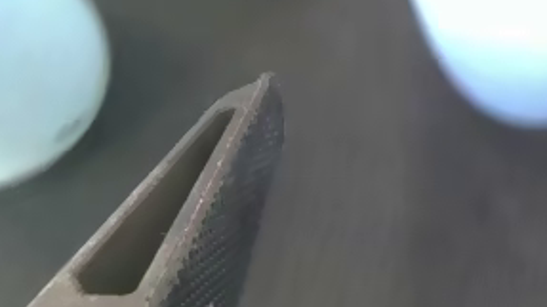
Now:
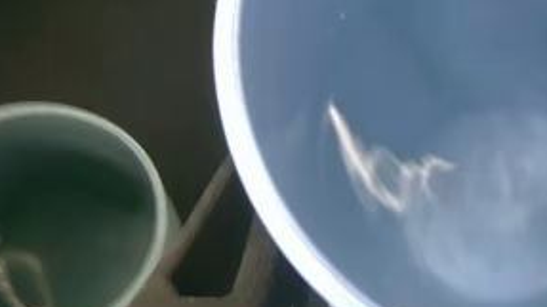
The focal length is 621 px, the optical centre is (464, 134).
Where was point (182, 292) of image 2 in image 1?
on the gripper
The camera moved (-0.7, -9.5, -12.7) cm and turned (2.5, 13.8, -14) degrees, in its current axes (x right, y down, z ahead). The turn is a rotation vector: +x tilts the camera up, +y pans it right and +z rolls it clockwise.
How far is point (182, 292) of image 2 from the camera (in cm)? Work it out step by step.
Match in image 1: it moves with the camera, so can't triangulate
Estimated depth ≈ 7.7 cm
